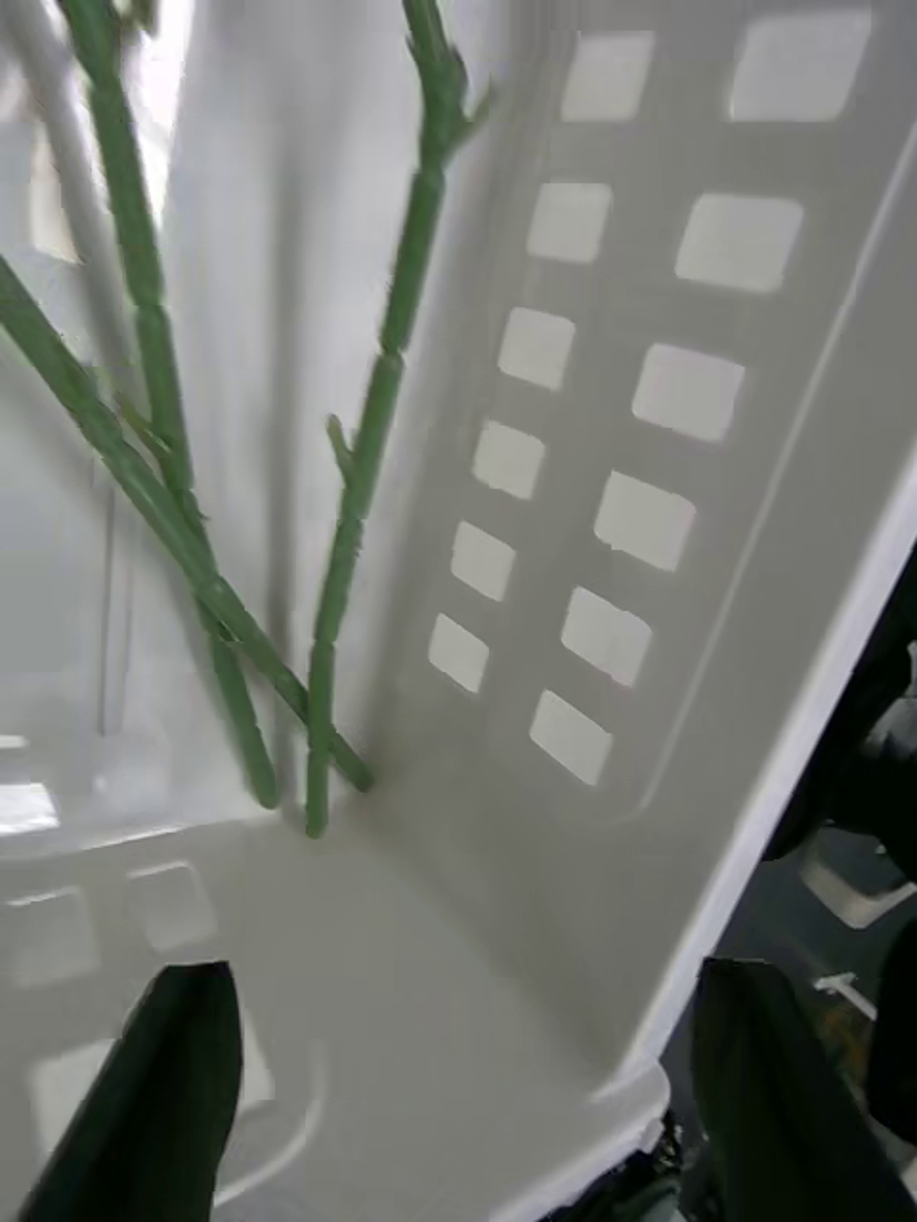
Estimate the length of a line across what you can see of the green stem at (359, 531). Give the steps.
Actual span ≈ 18.3 cm
Opposite edges: (307, 829), (446, 41)
Span in the image = √((446 − 307)² + (829 − 41)²) = 800 px
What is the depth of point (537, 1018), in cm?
17.0
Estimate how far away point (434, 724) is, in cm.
19.5
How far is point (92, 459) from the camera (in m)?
0.142
